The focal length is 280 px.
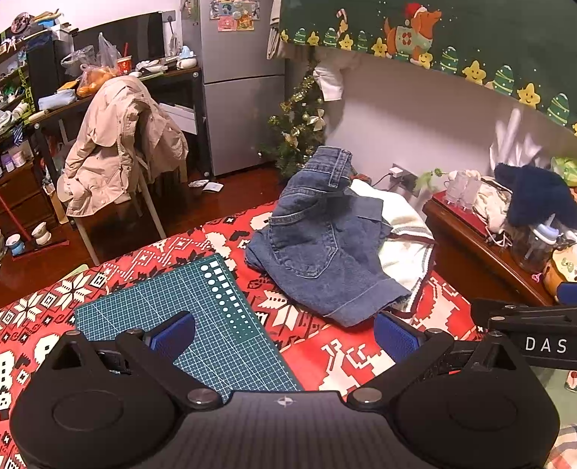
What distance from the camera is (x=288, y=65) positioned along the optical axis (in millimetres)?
1385

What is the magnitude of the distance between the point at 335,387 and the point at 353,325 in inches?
3.26

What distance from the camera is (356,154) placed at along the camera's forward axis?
1.326m

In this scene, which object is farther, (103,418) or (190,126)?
(190,126)

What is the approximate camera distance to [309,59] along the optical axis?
47.42 inches

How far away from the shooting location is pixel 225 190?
61.69 inches

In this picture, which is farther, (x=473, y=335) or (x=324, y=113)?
(x=324, y=113)

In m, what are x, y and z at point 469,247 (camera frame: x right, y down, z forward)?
(0.412, 0.025, 0.543)

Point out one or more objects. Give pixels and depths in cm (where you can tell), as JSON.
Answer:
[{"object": "fridge", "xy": [237, 80], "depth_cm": 133.1}, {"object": "green cutting mat", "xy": [196, 317]}, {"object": "beige coat", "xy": [117, 144], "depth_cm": 77.9}, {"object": "red-and-white patterned cloth", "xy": [324, 344], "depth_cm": 34.5}]

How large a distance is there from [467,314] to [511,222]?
0.292 metres

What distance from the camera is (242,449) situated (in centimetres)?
4.1

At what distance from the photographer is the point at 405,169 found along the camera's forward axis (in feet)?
3.569

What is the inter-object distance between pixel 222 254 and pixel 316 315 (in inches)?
7.79

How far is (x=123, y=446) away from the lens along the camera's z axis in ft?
0.115

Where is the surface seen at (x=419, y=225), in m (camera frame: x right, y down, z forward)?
(0.212, -0.017, 0.419)

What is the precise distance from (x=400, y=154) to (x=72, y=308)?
3.935 ft

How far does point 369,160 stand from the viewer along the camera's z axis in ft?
4.142

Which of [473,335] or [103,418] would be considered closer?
[103,418]
